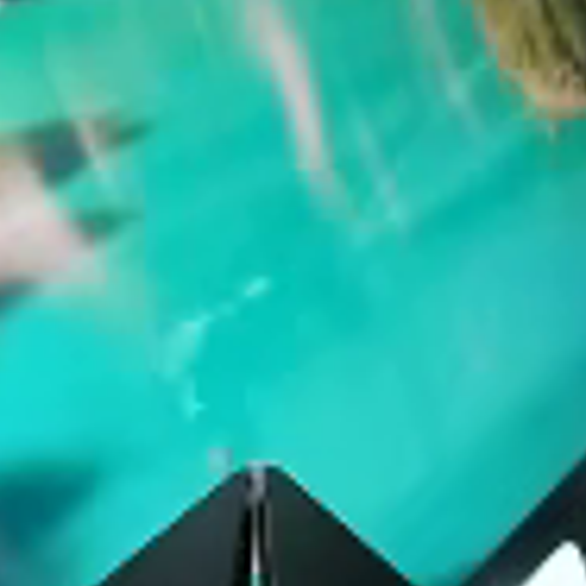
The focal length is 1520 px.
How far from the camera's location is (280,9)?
25.01 inches

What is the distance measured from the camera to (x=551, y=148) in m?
0.791

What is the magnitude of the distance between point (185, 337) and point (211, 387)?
0.071 feet

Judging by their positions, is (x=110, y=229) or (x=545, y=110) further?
(x=545, y=110)

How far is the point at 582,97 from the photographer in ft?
2.714

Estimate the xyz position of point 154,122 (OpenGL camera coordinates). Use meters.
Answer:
(-0.052, 0.064, -0.564)

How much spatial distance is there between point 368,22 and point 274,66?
0.078 metres

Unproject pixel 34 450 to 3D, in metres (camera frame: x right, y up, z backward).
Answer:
(-0.085, -0.052, -0.495)

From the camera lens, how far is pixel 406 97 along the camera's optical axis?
0.696 m

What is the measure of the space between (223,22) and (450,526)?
24.1cm

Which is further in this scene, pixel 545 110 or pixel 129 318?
pixel 545 110

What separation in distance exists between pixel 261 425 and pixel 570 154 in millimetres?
300

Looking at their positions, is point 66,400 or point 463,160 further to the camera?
point 463,160

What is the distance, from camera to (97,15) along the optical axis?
0.550 meters

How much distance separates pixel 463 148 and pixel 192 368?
0.227 m

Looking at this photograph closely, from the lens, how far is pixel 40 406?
1.638 feet

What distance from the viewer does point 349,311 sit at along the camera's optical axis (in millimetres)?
637

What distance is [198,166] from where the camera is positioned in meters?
0.580

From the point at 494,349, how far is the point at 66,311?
0.880ft

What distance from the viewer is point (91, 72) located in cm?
54.4

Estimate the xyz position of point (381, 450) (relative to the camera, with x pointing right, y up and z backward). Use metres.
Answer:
(0.037, -0.066, -0.639)
